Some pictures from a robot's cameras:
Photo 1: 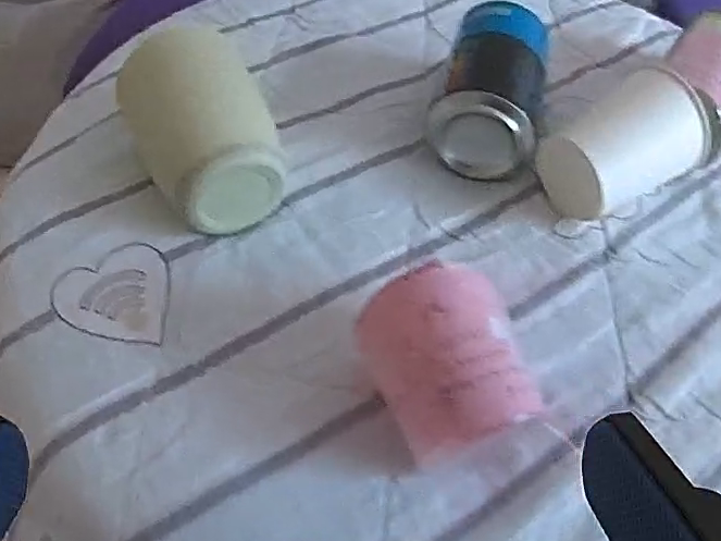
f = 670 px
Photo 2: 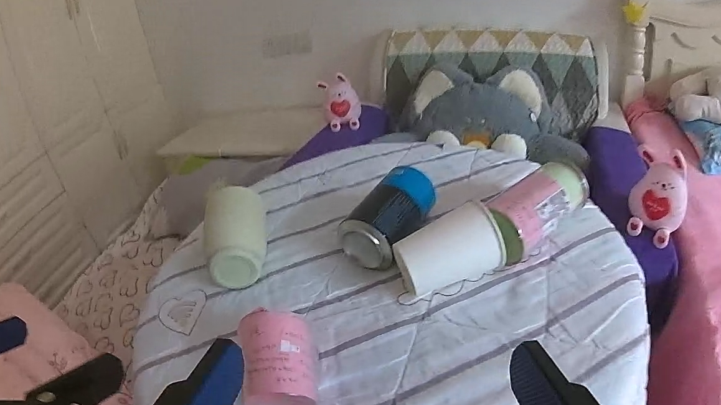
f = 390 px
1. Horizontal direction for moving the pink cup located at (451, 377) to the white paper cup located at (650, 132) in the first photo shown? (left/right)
Right.
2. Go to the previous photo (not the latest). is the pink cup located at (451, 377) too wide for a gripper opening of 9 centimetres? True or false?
False.
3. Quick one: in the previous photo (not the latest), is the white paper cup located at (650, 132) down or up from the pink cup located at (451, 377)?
Up.
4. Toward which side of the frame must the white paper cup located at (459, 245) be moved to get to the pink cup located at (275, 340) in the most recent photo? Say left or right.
Left.
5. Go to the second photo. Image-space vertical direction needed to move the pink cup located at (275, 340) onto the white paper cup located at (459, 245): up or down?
Up.
